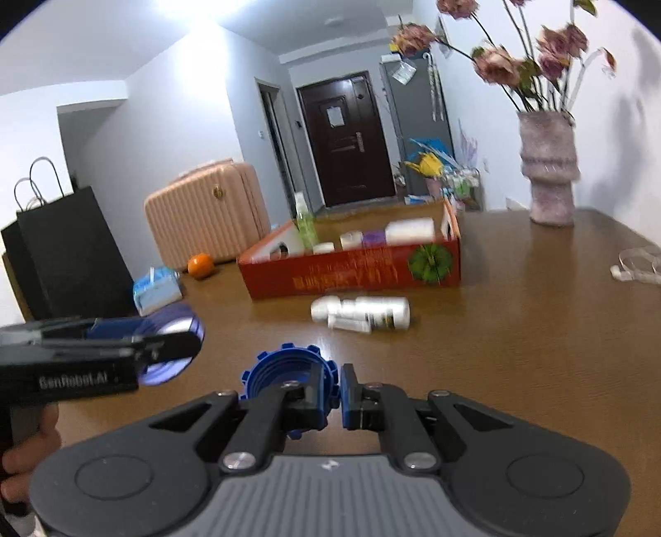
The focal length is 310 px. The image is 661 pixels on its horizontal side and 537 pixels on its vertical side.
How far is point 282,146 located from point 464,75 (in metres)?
2.757

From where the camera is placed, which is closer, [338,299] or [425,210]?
[338,299]

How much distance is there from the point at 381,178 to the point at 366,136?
0.711 meters

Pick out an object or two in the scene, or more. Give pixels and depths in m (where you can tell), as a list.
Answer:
- white bottle (363, 312): 0.338 m
- purple lid (165, 371)
- dark blue ridged cap (289, 378)
- black bag (62, 252)
- white cable (638, 264)

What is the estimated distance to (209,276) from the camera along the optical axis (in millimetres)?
675

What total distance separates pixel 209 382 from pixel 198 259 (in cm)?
41.7

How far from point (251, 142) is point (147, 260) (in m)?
2.004

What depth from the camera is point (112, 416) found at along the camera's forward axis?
28.9 centimetres

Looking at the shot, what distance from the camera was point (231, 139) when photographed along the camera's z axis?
8.357ft

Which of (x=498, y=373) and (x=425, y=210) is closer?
(x=498, y=373)

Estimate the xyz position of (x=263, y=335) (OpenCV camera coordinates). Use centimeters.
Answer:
(-8.9, 4.8, 38.9)

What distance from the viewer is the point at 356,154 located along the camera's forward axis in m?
4.415

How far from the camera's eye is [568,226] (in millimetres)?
475

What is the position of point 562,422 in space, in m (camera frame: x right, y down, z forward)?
(0.173, 0.094, 0.169)

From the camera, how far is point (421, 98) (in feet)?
7.981

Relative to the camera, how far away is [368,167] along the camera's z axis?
14.681ft

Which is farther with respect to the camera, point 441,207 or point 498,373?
point 441,207

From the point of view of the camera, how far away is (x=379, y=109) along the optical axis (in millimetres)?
3980
